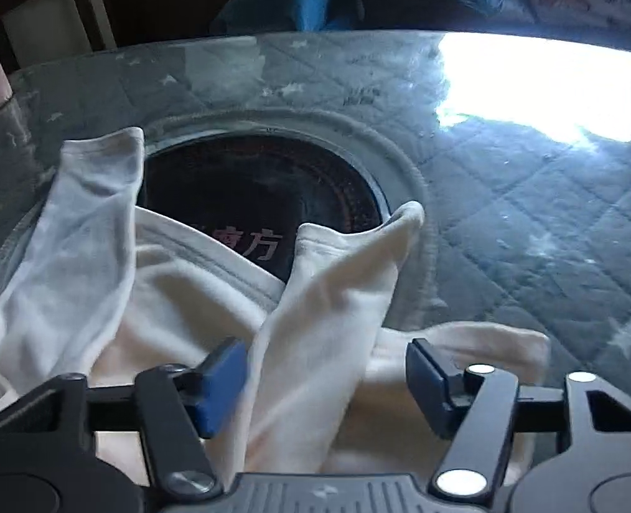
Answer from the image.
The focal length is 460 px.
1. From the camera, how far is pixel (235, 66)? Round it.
~18 inches.
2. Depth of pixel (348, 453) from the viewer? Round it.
~7 inches.
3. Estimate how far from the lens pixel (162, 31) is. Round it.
~84 inches.
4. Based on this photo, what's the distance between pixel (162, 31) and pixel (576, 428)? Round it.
~100 inches.
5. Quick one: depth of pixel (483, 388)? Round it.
~3 inches.
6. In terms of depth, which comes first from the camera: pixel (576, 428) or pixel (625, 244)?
Pixel (576, 428).
